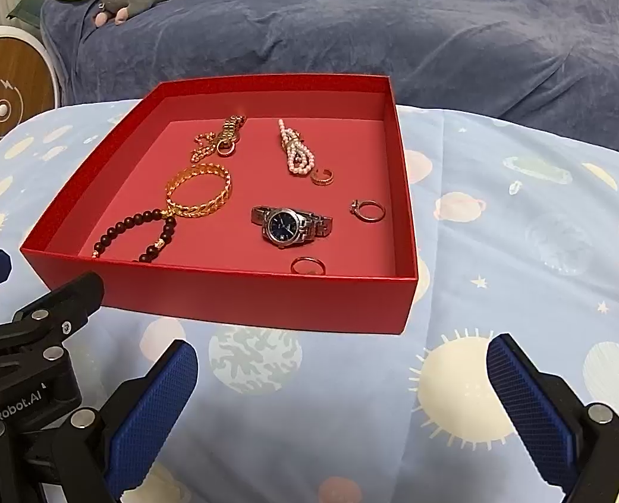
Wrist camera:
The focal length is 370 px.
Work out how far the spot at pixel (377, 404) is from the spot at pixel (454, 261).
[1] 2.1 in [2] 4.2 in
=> [2] 4.2 in
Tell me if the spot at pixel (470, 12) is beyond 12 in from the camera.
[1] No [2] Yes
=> [2] Yes
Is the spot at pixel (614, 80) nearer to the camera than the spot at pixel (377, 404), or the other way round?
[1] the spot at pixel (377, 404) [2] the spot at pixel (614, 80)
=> [1] the spot at pixel (377, 404)
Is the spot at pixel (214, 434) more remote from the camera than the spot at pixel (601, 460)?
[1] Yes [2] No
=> [1] Yes
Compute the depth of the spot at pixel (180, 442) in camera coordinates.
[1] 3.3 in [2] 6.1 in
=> [2] 6.1 in
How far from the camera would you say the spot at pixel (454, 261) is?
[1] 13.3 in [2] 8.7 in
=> [2] 8.7 in
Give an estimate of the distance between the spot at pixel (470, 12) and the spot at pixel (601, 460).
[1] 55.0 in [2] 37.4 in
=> [2] 37.4 in
